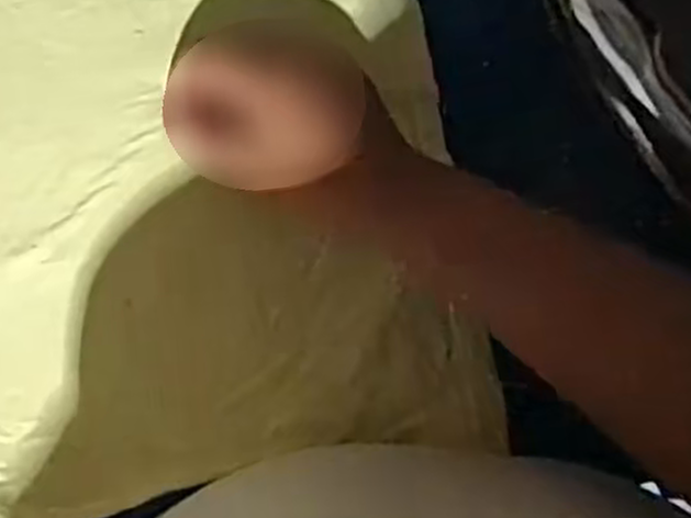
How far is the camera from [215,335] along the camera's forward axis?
41.6 cm

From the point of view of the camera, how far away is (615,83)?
46.4cm

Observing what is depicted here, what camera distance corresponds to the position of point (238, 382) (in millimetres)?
415

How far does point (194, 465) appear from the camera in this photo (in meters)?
0.408

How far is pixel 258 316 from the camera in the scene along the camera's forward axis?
1.369 feet

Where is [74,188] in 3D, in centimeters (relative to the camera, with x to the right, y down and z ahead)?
(-13.6, -3.5, 40.6)

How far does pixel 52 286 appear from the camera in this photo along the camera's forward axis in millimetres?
405

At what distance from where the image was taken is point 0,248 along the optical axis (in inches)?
15.85

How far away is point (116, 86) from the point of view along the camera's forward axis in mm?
410

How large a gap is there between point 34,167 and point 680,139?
0.314 m

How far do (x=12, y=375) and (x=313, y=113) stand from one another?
0.642ft

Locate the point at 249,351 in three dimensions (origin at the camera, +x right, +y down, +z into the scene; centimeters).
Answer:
(-4.9, 4.4, 41.6)

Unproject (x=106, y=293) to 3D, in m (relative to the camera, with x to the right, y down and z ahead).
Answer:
(-0.120, 0.017, 0.410)

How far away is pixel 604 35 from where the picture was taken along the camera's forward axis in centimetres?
46.0
